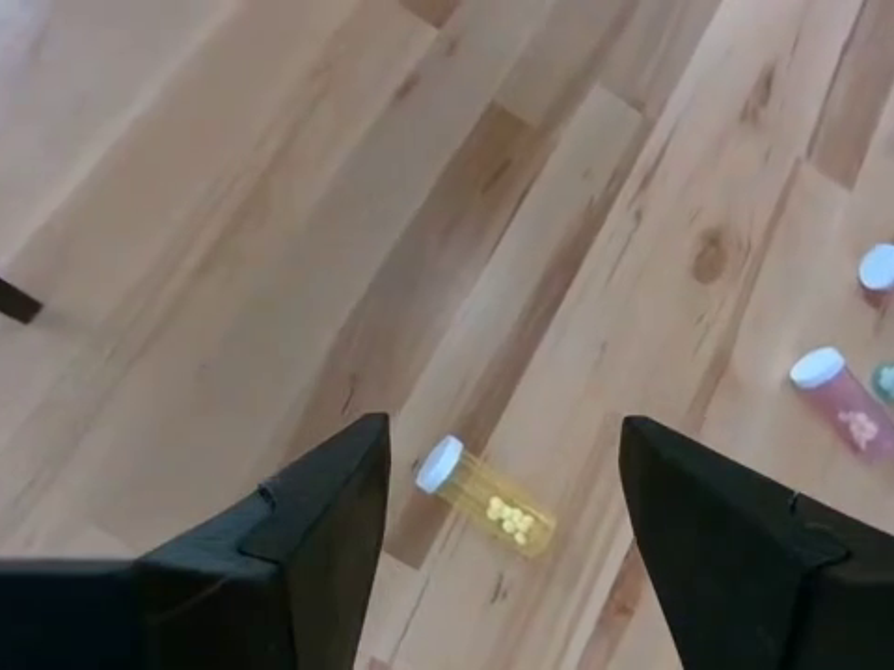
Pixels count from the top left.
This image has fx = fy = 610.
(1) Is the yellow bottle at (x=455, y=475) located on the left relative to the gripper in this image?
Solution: Yes
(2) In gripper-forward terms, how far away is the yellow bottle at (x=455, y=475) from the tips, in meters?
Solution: ~0.149 meters
